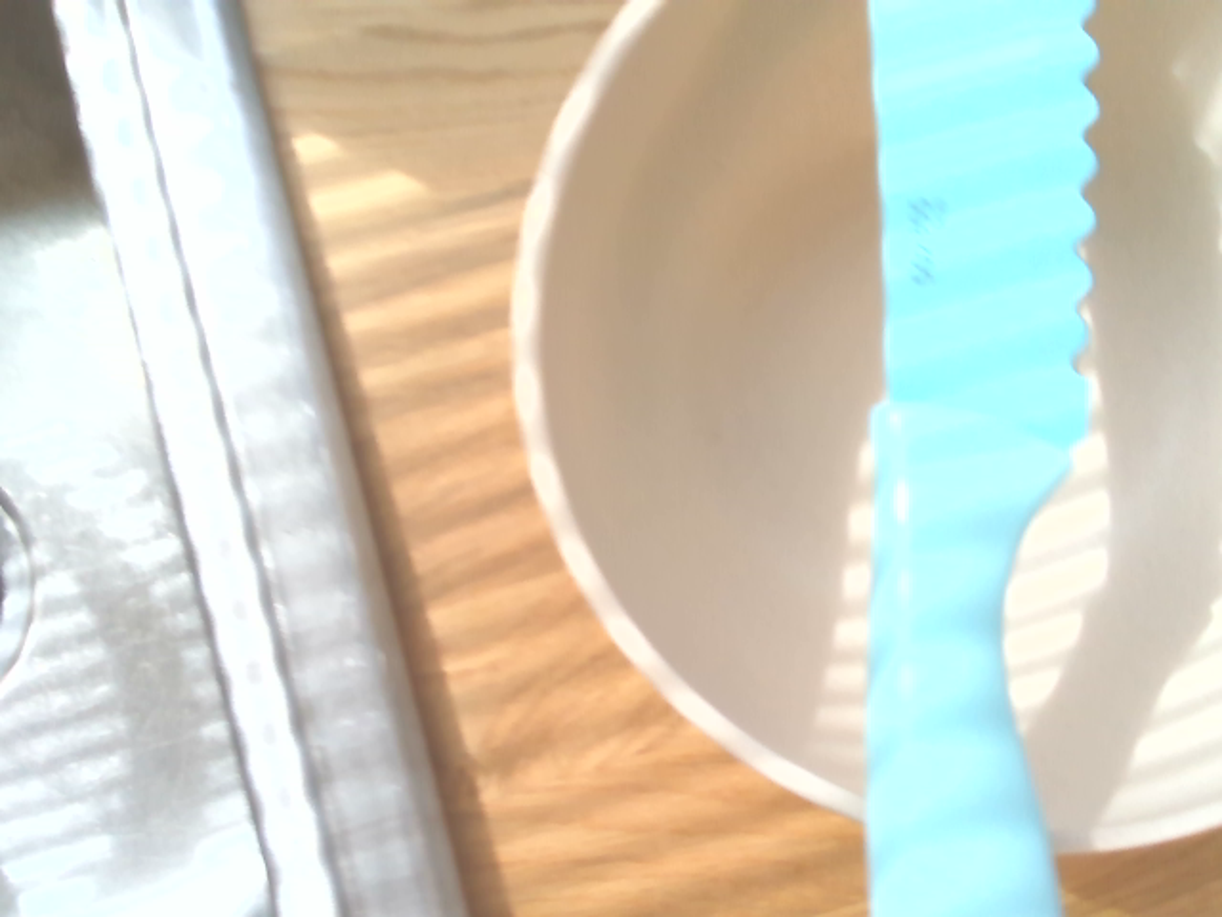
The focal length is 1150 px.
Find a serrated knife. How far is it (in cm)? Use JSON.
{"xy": [974, 480], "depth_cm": 18.5}
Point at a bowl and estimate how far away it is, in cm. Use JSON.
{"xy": [707, 383], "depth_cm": 26.7}
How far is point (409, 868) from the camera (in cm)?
27.3
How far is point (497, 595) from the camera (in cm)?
28.2
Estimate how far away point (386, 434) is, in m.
0.283
